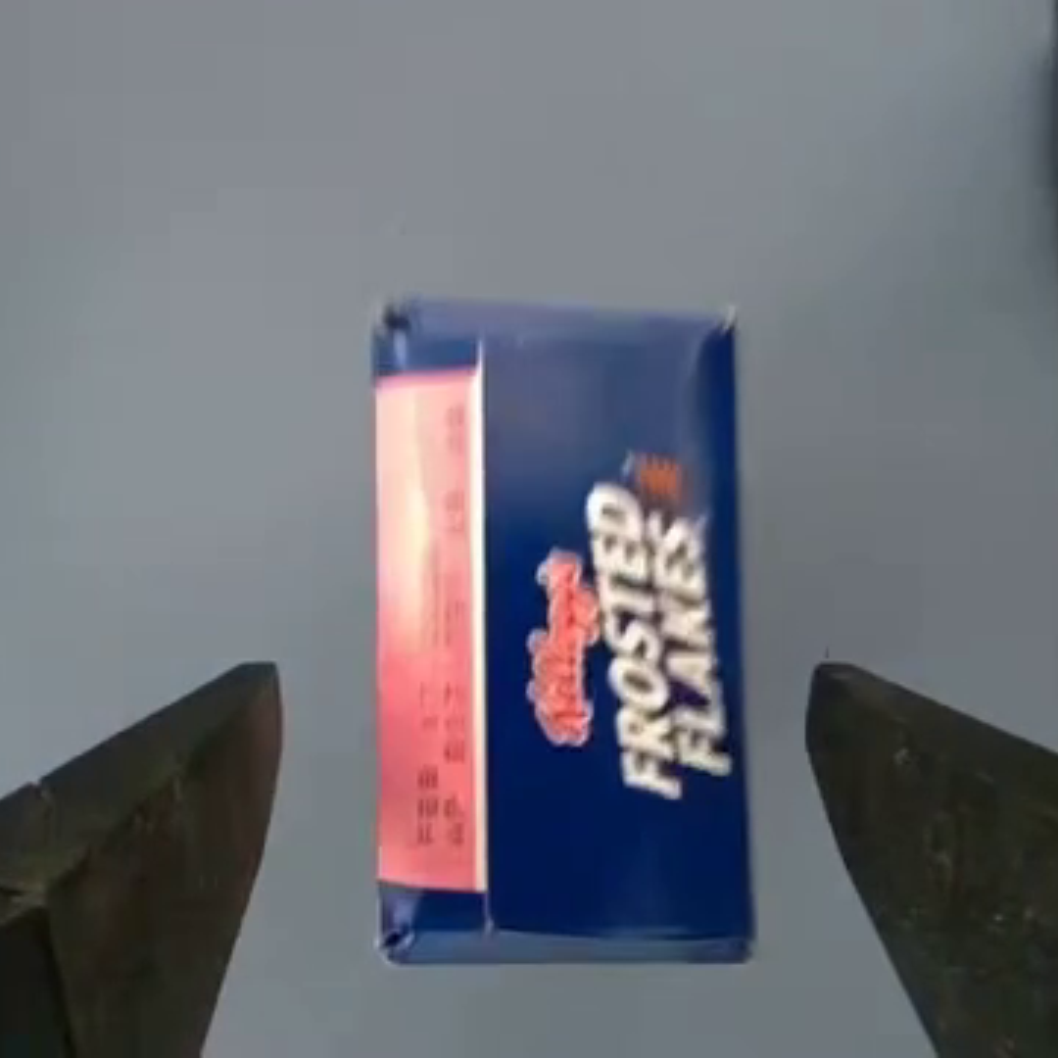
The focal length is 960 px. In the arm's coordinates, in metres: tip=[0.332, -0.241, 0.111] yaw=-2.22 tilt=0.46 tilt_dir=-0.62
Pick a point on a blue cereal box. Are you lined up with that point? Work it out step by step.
Blue cereal box: at (556, 633)
Going straight down, the gripper lands at: (549, 703)
Offset right in the picture ≈ 0.000 m
Offset up in the picture ≈ 0.009 m
Picture right, in the arm's axes = (cos(yaw), sin(yaw)) = (cos(-2.22), sin(-2.22)) = (-0.605, -0.797)
Picture up, in the arm's axes = (-sin(yaw), cos(yaw)) = (0.797, -0.605)
Move = offset right × picture right + offset up × picture up = 0.000 × (-0.605, -0.797) + 0.009 × (0.797, -0.605) = (0.007, -0.005) m
New position = tip + move = (0.332, -0.241) + (0.007, -0.005) = (0.339, -0.246) m
Length of the move = √(0.007² + (-0.005)²) = 0.009 m
Lined up (within 0.02 m)? 0.009 < 0.02, so yes
